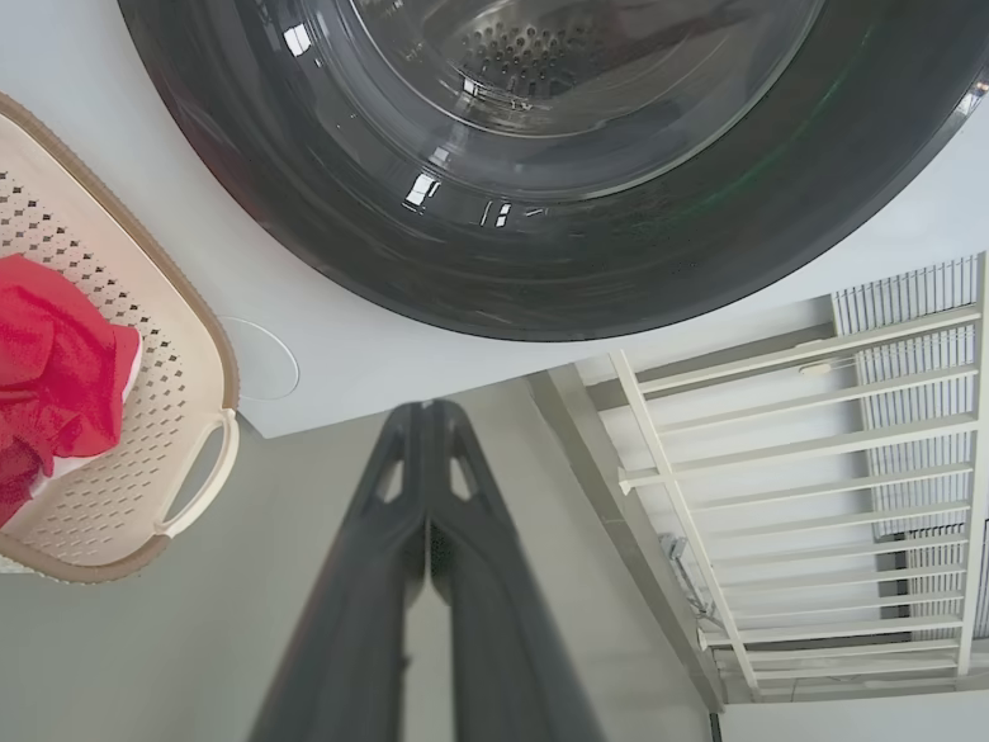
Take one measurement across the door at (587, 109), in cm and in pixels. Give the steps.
Real span ≈ 46.1 cm
Endpoints: (168, 109), (975, 109)
Apparent span = 975 - 168 = 807 px
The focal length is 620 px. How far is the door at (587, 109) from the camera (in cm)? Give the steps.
Distance from the camera = focal length · real span / apparent span = 620 · 46.1 / 807 = 35.4 cm
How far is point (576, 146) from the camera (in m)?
0.42
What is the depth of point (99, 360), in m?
0.44
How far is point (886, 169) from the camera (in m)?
0.34
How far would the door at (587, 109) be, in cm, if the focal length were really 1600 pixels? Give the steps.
Distance from the camera = focal length · real span / apparent span = 1600 · 46.1 / 807 = 91.4 cm
